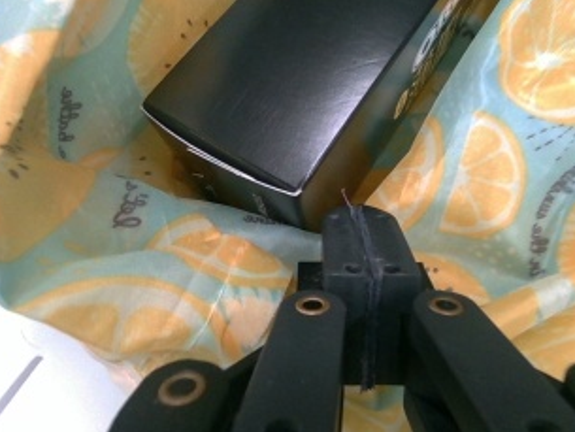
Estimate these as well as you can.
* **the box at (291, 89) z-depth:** 10.2 centimeters
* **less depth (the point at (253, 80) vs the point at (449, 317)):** the point at (449, 317)
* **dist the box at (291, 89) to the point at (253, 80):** 1.0 centimeters
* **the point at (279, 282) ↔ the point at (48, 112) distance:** 6.8 centimeters
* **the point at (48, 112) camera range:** 9.9 centimeters
